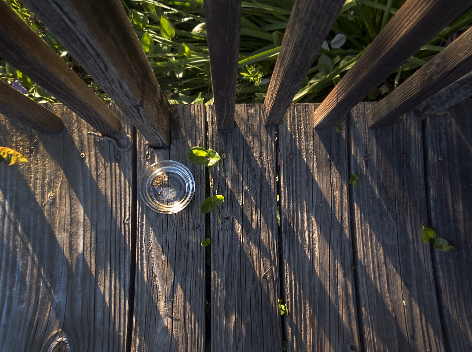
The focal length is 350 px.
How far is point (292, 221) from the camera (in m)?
0.690
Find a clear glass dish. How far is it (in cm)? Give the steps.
Position in the image: (167, 187)
Opposite edges: (140, 191), (194, 182)
Size in the image = sqrt((194 - 140)**2 + (191 - 182)**2) = 55 px
Actual size ~ 10.7 cm
Distance = focal length * actual size / size in the image = 350 * 10.7 / 55 = 68.1 cm
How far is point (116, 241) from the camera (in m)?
0.675
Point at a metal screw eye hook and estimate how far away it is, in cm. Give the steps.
Position in the image: (115, 141)
Opposite edges: (87, 132), (132, 145)
Size in the image = sqrt((132 - 87)**2 + (145 - 132)**2) = 47 px
Actual size ~ 9.1 cm
Distance = focal length * actual size / size in the image = 350 * 9.1 / 47 = 67.8 cm
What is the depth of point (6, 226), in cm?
67.2
